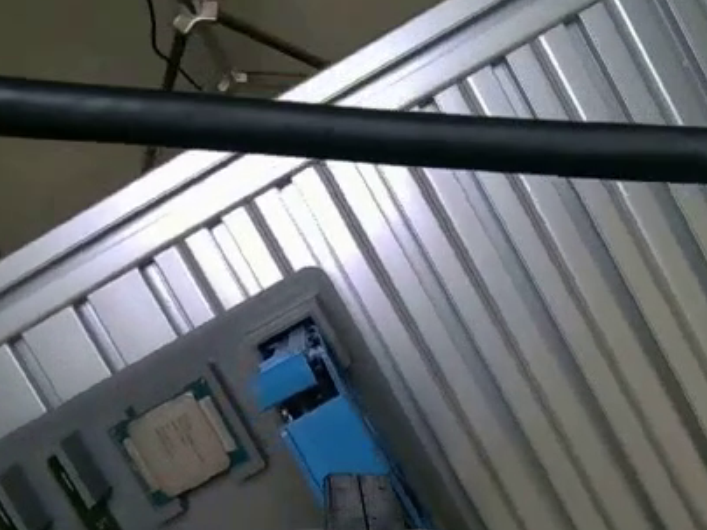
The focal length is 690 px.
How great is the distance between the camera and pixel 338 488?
14.5 cm

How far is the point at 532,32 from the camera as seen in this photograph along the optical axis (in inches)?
13.90

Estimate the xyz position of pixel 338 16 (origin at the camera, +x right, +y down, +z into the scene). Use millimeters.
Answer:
(-27, -426, 1217)

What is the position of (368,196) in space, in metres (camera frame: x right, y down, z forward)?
(0.007, -0.033, 0.348)

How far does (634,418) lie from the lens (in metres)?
0.353

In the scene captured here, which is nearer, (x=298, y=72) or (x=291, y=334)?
(x=291, y=334)

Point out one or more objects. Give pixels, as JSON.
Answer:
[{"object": "black cable", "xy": [307, 128]}]

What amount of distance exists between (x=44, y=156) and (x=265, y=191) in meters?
0.979

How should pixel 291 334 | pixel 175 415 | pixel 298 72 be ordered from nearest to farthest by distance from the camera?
pixel 291 334
pixel 175 415
pixel 298 72

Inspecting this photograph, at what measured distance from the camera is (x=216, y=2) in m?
0.819

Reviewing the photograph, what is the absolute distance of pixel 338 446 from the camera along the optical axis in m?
0.184

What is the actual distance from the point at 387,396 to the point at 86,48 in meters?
1.090

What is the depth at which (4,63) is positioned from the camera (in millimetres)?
1208

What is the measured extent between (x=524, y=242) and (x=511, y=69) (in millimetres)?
86

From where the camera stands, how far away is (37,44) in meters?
1.211

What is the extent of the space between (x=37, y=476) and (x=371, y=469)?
22.4cm

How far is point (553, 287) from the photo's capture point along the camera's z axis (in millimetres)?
351

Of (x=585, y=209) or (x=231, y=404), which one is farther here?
(x=585, y=209)
